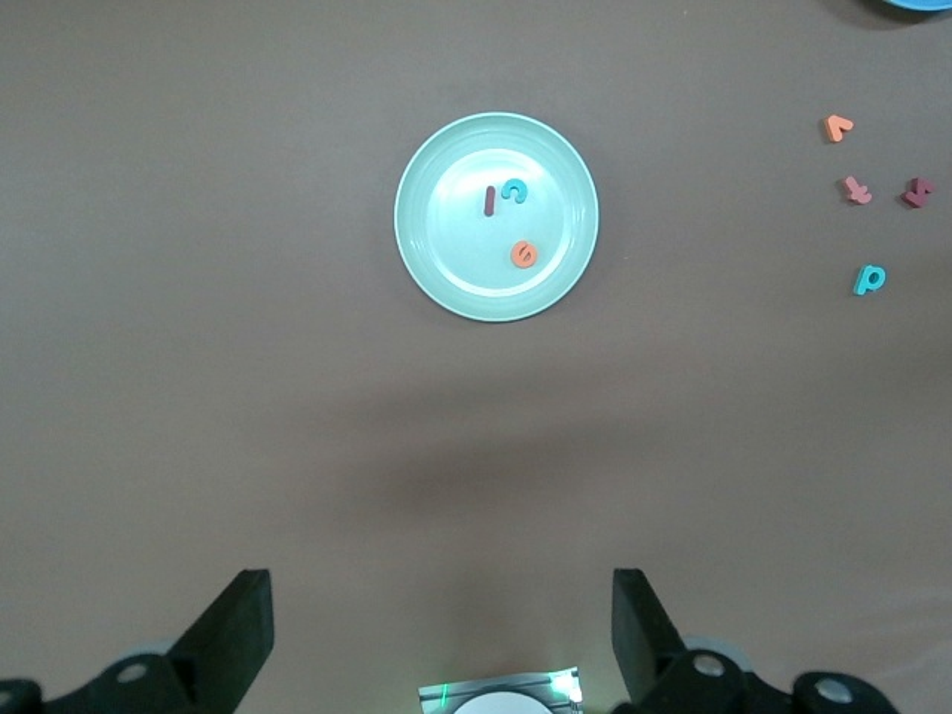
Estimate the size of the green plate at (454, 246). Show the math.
Actual size ≈ 19.6 cm
Edges: (496, 113), (496, 320)
Size in the image = 320 - 113 = 207 px
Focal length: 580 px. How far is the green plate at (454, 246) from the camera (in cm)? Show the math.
Distance = focal length · actual size / size in the image = 580 · 19.6 / 207 = 54.9 cm
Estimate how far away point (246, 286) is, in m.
0.590
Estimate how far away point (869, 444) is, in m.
0.637
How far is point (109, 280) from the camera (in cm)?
58.6
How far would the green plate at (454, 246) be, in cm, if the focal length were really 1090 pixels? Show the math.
Distance = focal length · actual size / size in the image = 1090 · 19.6 / 207 = 103.2 cm
